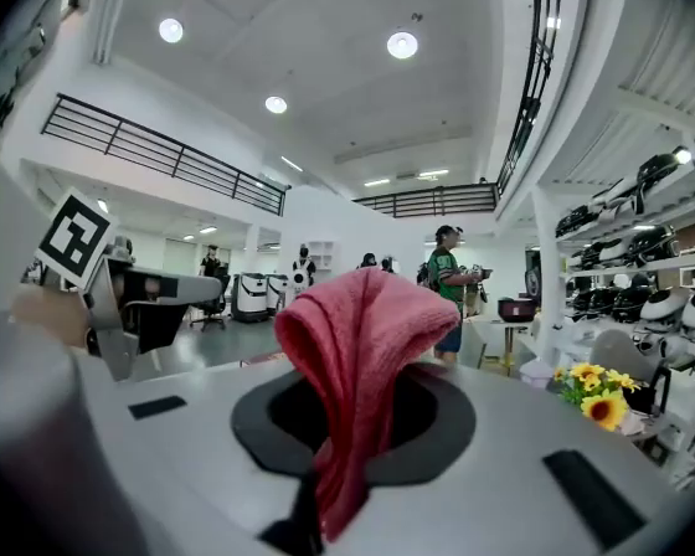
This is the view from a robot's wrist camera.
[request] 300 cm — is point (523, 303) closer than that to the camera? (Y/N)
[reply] Y
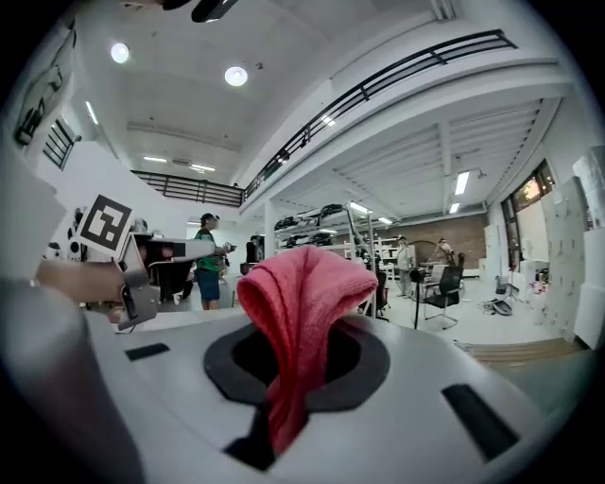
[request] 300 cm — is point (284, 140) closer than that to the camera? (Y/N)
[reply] N
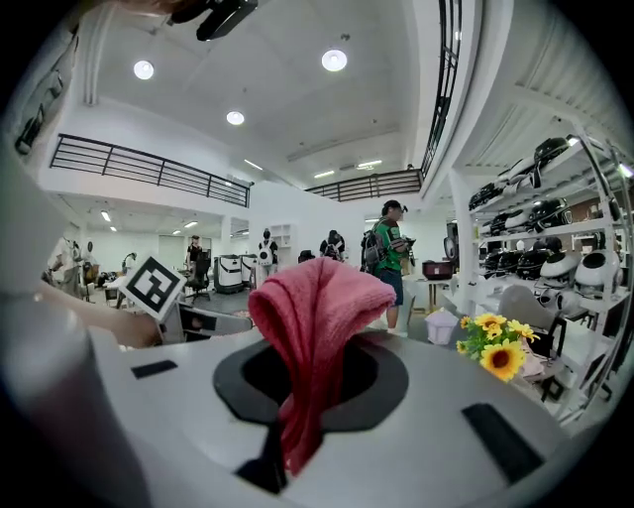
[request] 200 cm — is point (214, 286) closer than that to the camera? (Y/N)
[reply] N
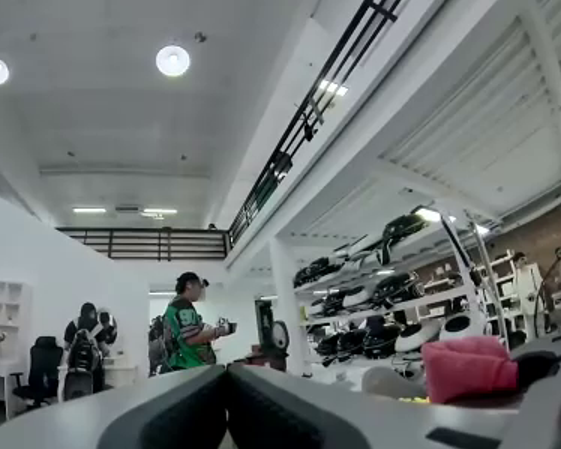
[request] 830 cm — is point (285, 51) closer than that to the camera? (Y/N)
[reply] Y
